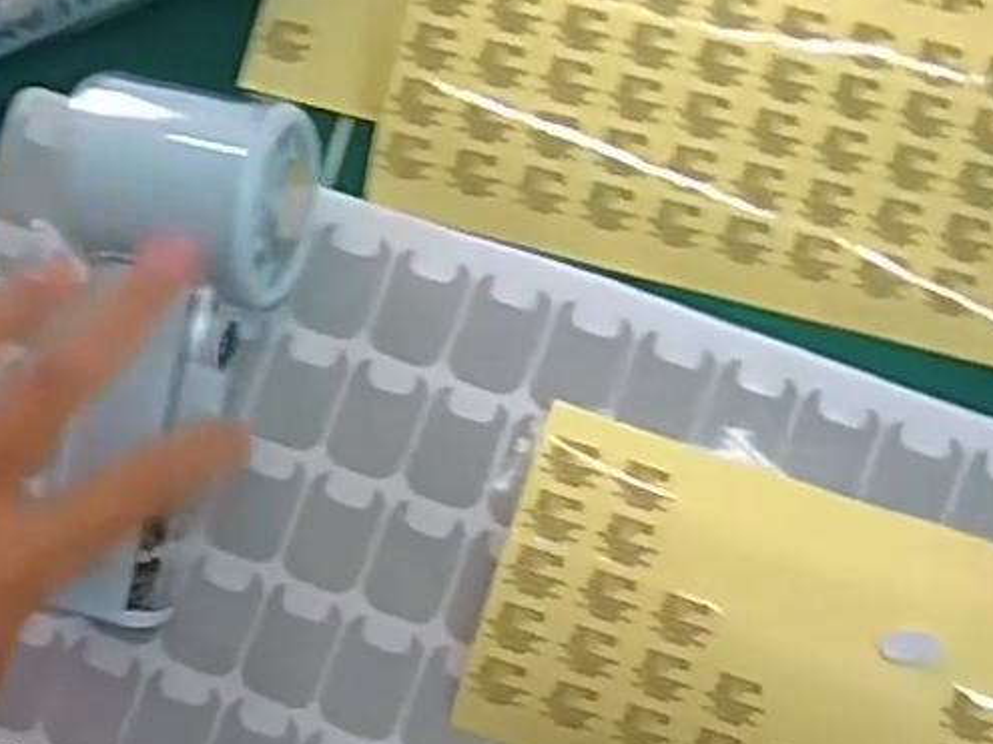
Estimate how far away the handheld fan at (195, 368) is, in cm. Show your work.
Endpoints: (112, 76), (151, 630)
Actual span ≈ 16.2 cm
Span in pixels = sqrt((151 - 112)^2 + (630 - 76)^2) = 555 px
Focal length ≈ 1180 px
Depth = focal length * actual span / span in pixels = 1180 * 16.2 / 555 = 34.4 cm
